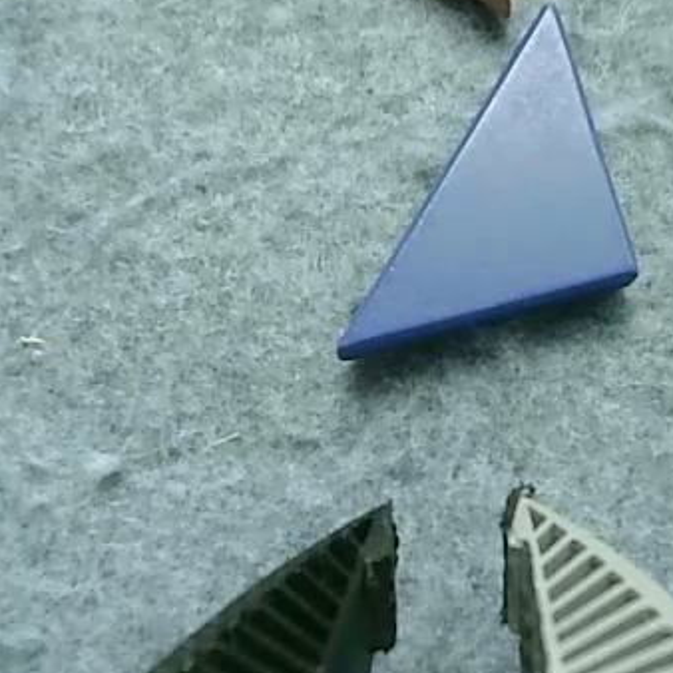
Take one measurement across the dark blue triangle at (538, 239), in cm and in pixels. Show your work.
Actual size ≈ 3.2 cm
Edge pixels: (440, 179), (618, 288)
Apparent size = sqrt((618 - 440)^2 + (288 - 179)^2) = 209 px
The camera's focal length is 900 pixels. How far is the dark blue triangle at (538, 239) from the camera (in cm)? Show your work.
Depth = focal length * actual size / apparent size = 900 * 3.2 / 209 = 13.8 cm
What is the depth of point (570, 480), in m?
0.138
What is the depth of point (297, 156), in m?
0.149
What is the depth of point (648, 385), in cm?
14.0
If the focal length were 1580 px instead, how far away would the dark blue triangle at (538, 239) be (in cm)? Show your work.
Depth = focal length * actual size / apparent size = 1580 * 3.2 / 209 = 24.2 cm
